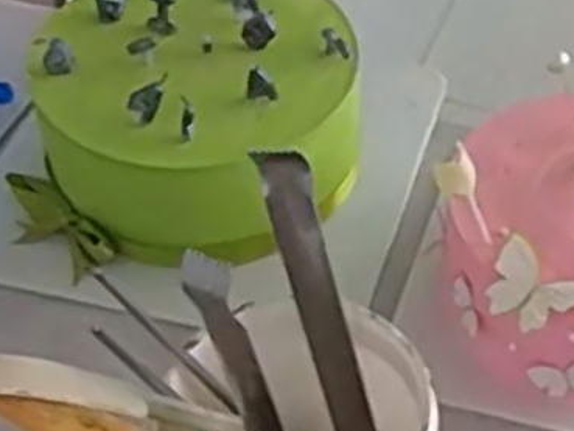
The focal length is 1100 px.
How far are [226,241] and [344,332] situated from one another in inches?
8.30

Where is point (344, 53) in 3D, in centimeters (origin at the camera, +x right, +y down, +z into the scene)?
(3.6, -9.9, 67.8)

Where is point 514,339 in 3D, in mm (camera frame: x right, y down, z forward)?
(121, 66, 575)

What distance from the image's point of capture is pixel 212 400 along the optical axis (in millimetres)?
459

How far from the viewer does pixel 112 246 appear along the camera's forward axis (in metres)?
0.684

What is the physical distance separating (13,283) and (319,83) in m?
0.219

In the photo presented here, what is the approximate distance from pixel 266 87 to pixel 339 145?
0.193 feet

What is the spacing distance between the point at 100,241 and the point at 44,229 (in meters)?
0.039

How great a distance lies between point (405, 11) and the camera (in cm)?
171.7

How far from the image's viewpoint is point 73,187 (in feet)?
2.348

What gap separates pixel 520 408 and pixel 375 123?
1.122 meters

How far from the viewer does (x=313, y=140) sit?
2.117 feet

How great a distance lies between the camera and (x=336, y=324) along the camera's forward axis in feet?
1.548

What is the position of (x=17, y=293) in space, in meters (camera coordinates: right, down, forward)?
(-0.159, 0.047, 0.671)

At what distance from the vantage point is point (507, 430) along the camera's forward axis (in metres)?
0.591

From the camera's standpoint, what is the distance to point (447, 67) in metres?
1.680

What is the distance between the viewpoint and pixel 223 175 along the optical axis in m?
0.640
